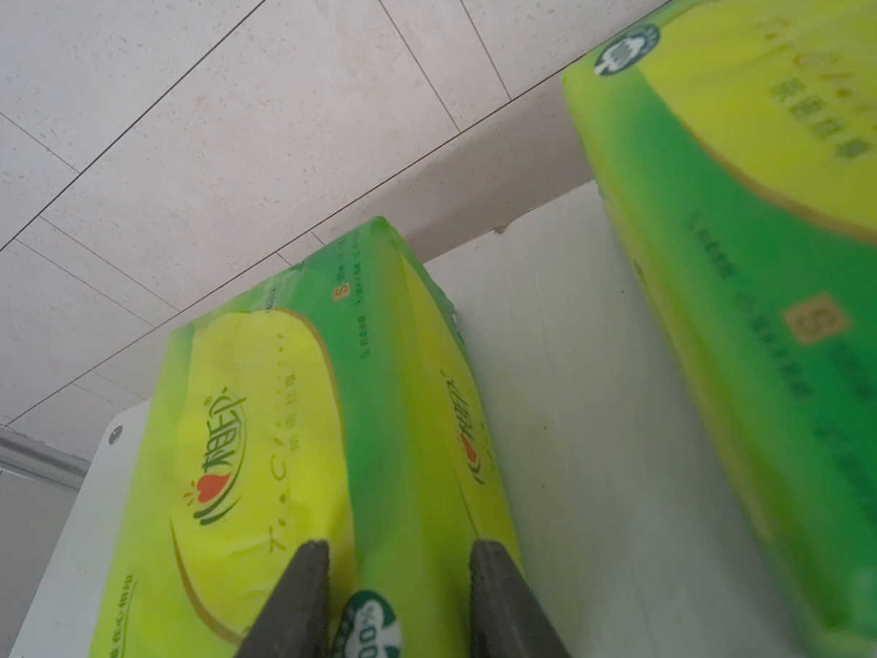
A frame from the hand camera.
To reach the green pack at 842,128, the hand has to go right.
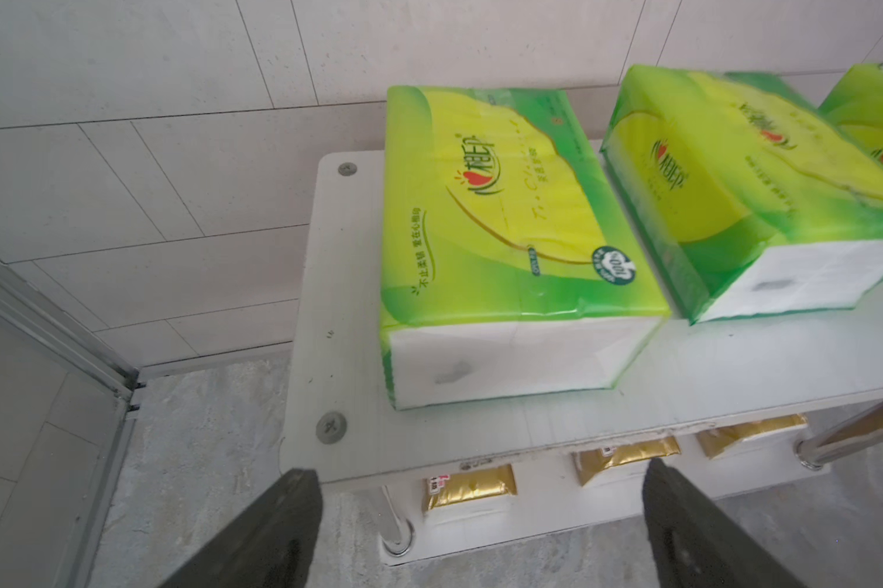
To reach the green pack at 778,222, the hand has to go right.
